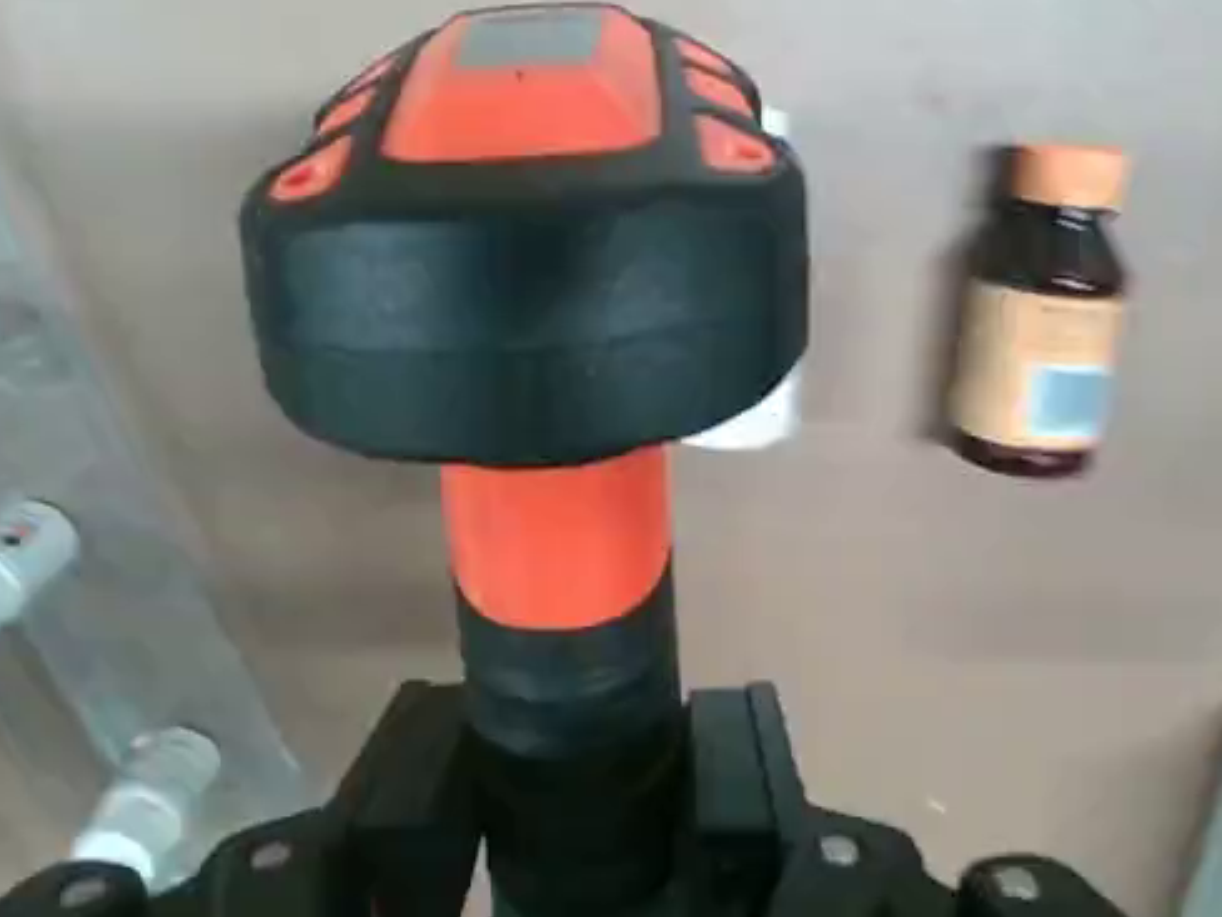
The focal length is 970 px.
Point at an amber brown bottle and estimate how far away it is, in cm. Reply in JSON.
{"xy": [1045, 304], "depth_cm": 28.1}
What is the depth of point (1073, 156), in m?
0.27
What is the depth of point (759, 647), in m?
0.37
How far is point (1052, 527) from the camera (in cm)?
34.9
